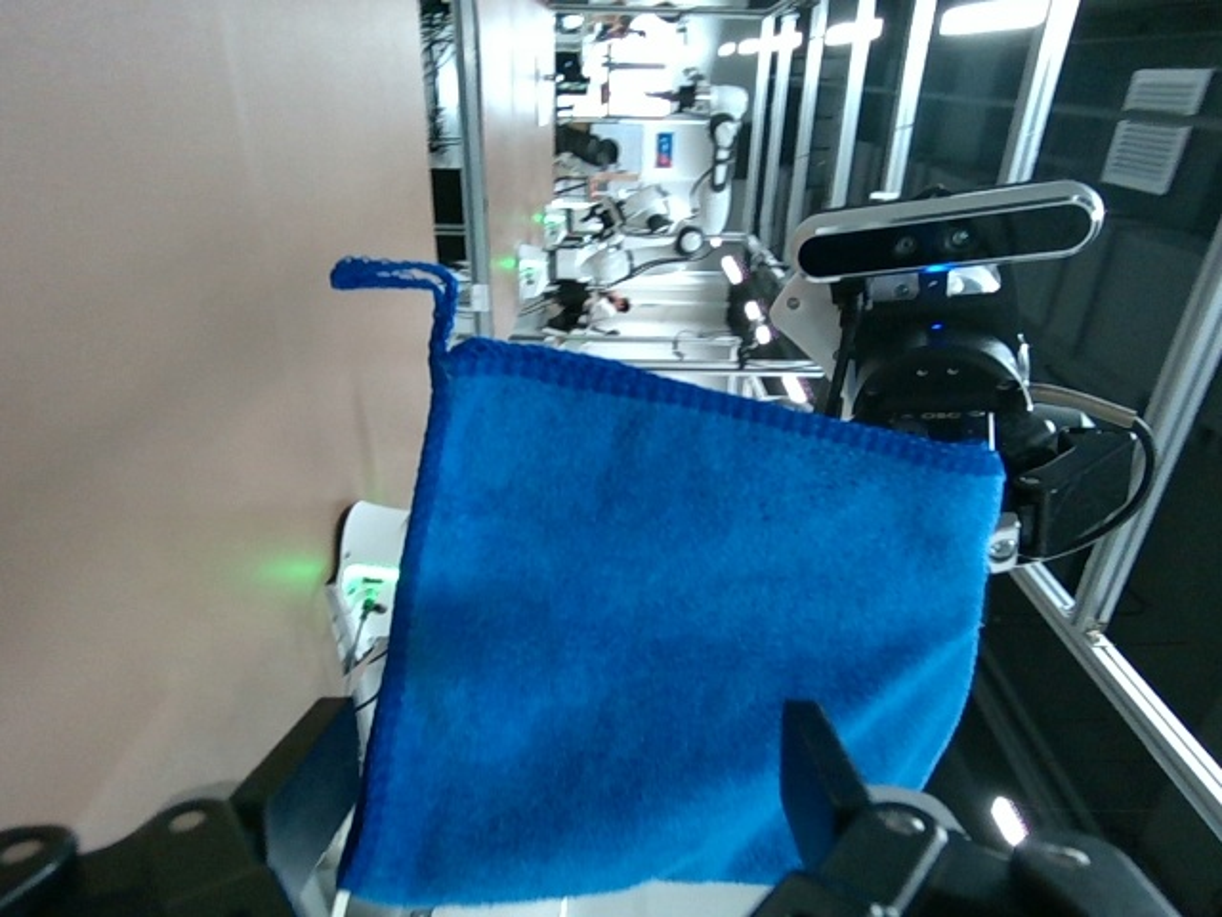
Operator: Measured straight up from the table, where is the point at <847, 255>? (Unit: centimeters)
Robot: 47.1 cm
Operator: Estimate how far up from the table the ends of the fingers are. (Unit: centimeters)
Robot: 36.9 cm
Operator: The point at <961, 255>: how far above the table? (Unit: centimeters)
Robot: 51.0 cm
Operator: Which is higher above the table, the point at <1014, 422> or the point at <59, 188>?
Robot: the point at <1014, 422>
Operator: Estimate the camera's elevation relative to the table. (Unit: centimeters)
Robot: 37.8 cm
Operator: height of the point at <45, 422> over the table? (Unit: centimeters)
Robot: 0.0 cm
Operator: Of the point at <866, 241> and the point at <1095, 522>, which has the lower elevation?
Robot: the point at <866, 241>
